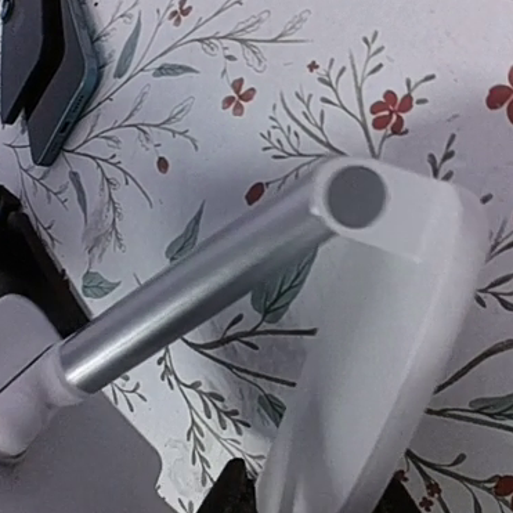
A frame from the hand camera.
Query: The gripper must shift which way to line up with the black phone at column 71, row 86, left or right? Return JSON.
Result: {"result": "left"}
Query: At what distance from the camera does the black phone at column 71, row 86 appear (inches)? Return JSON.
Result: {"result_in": 8.2}
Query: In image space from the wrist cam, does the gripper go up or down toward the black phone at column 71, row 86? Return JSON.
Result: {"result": "up"}
